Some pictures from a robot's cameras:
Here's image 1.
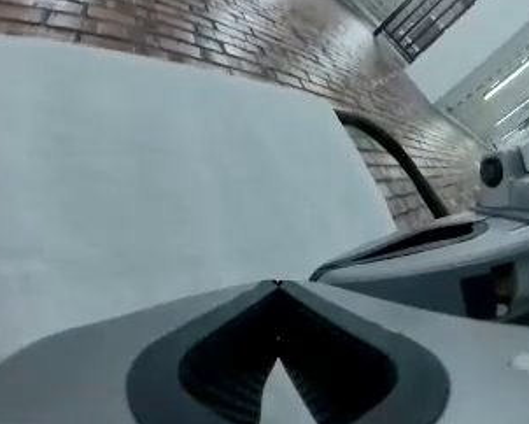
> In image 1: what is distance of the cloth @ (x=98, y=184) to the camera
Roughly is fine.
~13 centimetres
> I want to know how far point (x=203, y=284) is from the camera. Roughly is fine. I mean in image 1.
~15 centimetres
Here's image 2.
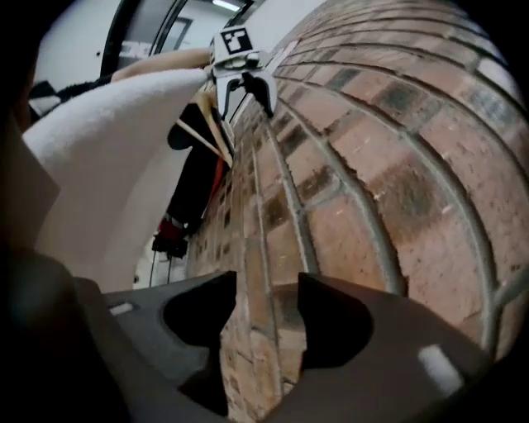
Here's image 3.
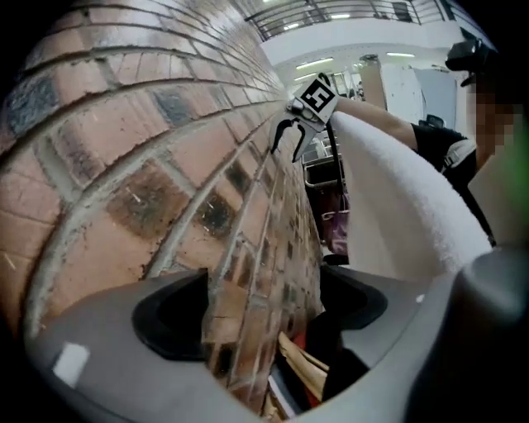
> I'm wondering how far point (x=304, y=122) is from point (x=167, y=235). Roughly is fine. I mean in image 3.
~32 centimetres
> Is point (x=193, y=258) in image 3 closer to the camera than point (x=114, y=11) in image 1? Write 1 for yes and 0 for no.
1
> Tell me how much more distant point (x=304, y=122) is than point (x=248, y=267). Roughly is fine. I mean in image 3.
~9 centimetres
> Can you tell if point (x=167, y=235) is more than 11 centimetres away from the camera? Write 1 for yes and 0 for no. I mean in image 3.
0
